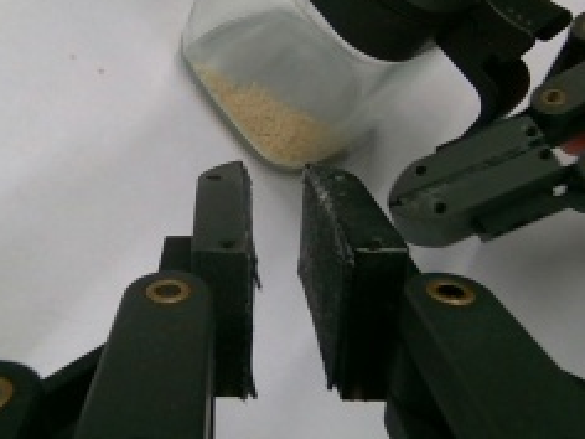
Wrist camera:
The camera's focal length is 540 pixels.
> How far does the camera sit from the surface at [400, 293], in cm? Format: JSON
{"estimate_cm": 7.6}
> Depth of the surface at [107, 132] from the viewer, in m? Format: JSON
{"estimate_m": 0.177}
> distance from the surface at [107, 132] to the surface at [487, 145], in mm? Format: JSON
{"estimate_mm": 118}
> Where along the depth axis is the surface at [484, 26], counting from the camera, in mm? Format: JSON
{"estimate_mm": 143}
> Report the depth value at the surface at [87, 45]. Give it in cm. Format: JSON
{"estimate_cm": 18.8}
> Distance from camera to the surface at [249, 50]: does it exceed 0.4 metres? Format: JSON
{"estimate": false}
